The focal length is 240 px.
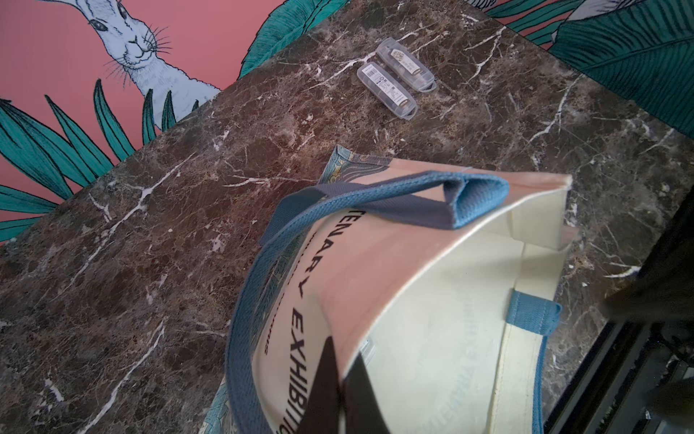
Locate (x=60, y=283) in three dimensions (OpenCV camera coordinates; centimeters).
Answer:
(-43.5, 10.6, 37.7)

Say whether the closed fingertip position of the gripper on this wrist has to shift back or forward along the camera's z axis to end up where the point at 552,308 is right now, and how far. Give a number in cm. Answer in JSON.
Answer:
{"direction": "forward", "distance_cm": 11.9}

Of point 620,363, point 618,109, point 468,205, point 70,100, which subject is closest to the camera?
point 468,205

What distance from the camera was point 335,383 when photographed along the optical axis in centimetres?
7.1

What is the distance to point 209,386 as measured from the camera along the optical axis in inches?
12.85

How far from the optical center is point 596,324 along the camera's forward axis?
1.116 feet

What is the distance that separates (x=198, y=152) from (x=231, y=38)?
21.3 centimetres

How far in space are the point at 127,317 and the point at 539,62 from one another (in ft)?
2.77

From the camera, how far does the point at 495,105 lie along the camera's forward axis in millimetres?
460

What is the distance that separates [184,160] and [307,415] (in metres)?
0.49

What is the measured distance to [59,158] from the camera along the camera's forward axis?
0.39 meters

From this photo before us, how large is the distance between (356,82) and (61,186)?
0.55 m

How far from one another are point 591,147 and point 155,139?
79.5 cm

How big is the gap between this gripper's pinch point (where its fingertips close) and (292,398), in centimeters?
2.9

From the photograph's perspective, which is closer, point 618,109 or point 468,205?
point 468,205

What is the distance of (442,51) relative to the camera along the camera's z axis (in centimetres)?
50.8

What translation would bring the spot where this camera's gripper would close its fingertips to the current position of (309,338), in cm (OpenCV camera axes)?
(-1.3, -0.1, 0.5)

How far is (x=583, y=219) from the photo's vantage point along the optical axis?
0.39 metres

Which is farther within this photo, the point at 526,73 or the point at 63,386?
the point at 526,73

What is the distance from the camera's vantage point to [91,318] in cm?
35.9

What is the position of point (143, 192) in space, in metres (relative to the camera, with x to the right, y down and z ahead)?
(-0.345, -0.029, 0.424)

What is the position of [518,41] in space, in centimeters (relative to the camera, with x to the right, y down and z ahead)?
(37.3, -33.2, 51.0)

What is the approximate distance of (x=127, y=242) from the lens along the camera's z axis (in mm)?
396

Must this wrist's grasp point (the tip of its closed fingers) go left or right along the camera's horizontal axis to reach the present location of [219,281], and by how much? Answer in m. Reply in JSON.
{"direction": "left", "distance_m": 0.186}

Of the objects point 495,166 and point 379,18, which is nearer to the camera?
point 495,166

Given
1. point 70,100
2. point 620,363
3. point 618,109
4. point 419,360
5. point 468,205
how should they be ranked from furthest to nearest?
point 618,109, point 70,100, point 620,363, point 419,360, point 468,205

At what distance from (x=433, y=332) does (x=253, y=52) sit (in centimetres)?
56.3
